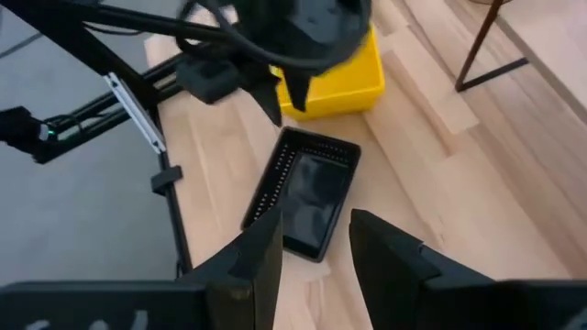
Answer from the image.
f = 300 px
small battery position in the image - not in this picture
